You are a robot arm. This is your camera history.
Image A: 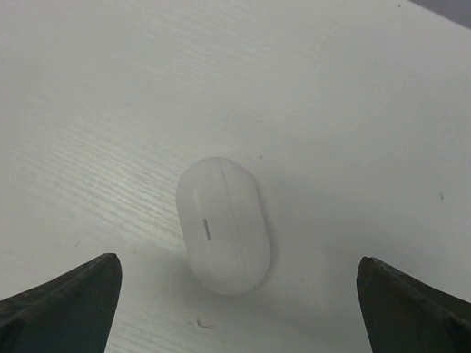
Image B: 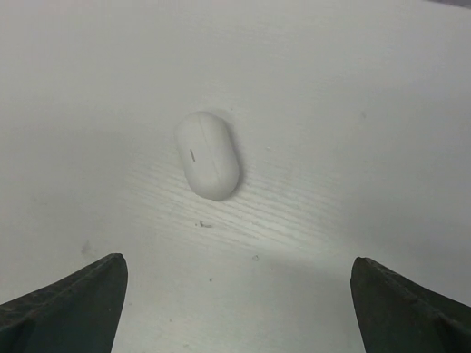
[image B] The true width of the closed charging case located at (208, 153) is 4.1 cm.
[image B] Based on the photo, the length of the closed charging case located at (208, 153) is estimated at 6.8 cm.
